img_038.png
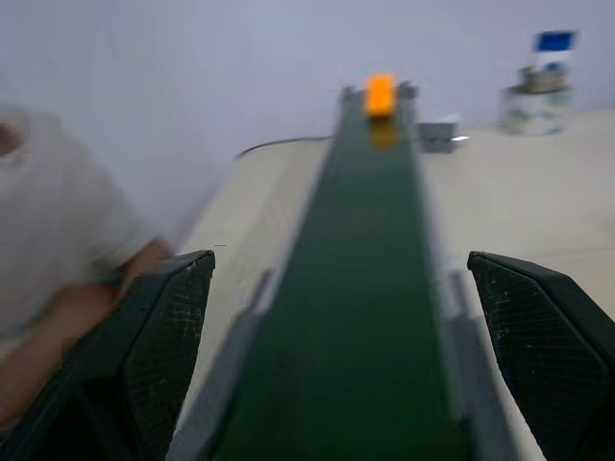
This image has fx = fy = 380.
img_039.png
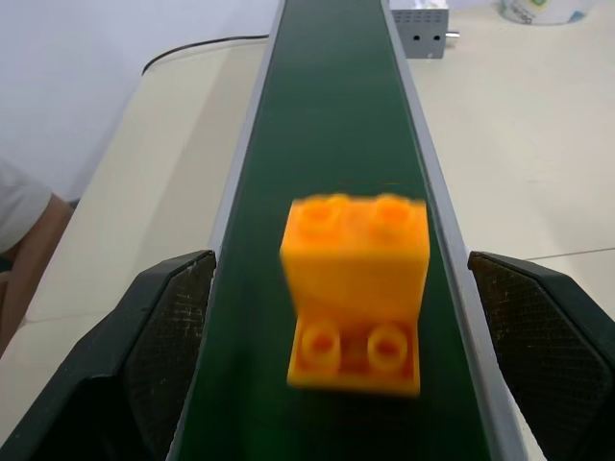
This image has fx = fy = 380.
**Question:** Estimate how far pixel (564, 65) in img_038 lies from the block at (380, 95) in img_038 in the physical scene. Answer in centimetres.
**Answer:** 27.1cm.

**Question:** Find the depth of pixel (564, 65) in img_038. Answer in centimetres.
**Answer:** 52.7cm.

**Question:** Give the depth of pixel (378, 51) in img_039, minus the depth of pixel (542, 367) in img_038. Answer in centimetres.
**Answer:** 16.2cm.

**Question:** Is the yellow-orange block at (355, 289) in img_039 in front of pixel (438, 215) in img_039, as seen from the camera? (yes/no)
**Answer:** Yes.

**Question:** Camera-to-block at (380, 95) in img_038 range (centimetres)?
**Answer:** 50.1cm.

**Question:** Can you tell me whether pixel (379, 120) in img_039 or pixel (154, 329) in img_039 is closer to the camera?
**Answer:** Pixel (154, 329) in img_039.

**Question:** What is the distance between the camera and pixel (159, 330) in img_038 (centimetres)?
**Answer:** 6.8cm.

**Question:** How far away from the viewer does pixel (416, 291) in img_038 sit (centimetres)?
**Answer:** 17.6cm.

